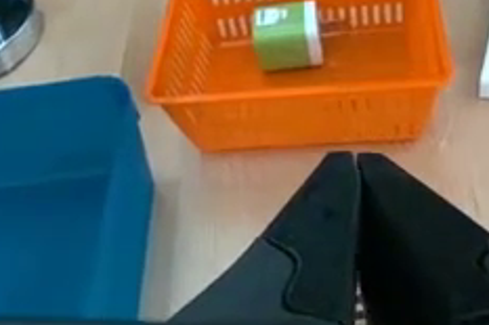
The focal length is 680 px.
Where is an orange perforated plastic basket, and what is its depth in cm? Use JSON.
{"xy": [362, 99], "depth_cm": 33.0}
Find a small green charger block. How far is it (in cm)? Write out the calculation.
Pixel: (286, 32)
Edge pixels: (252, 41), (319, 32)
Size in the image = sqrt((319 - 252)**2 + (41 - 32)**2) = 68 px
Real size ~ 3.9 cm
Distance from the camera = focal length * real size / size in the image = 680 * 3.9 / 68 = 39.0 cm
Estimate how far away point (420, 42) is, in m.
0.394
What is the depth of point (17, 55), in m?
0.465
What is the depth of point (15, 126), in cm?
36.0
